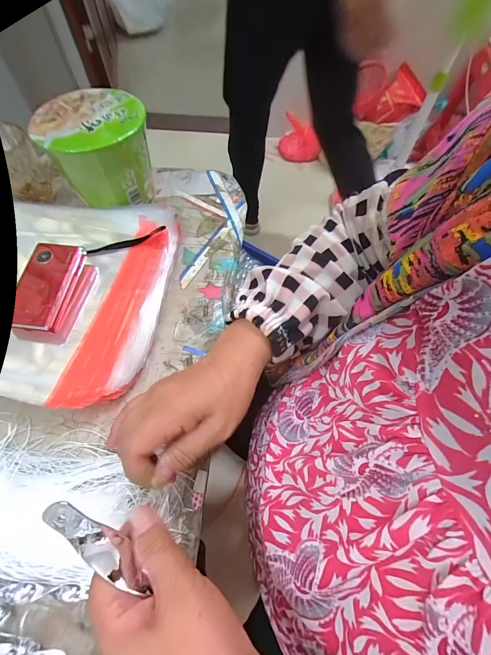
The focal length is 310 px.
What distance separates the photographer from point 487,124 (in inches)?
6.33

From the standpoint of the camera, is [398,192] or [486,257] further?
[398,192]

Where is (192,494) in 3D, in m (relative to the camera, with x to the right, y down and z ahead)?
(-0.048, 0.150, 0.278)

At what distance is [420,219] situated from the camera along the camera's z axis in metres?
0.204

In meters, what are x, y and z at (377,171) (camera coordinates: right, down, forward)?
(0.683, -0.811, 1.612)

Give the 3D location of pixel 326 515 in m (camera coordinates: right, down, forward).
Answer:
(0.053, 0.125, 0.206)

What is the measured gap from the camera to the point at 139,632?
0.529 feet

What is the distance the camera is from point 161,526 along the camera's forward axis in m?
0.198

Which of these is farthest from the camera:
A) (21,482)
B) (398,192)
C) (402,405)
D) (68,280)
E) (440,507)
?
(68,280)

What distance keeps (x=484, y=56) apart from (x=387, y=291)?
1889mm

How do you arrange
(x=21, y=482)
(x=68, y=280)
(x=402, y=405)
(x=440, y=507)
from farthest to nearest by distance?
(x=68, y=280)
(x=21, y=482)
(x=402, y=405)
(x=440, y=507)

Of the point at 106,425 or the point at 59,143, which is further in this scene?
the point at 59,143

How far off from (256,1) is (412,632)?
0.728m

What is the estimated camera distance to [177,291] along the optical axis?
0.380 m

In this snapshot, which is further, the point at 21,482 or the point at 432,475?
the point at 21,482

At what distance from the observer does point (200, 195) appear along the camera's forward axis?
0.466 meters

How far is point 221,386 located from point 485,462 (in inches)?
6.15

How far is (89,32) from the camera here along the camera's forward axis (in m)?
1.714

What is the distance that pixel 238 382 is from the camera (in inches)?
9.61

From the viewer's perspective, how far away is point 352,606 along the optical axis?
186 millimetres

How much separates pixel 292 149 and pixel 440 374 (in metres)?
1.776

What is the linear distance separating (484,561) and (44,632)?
0.301 metres

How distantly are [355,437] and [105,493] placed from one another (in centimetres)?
21.8
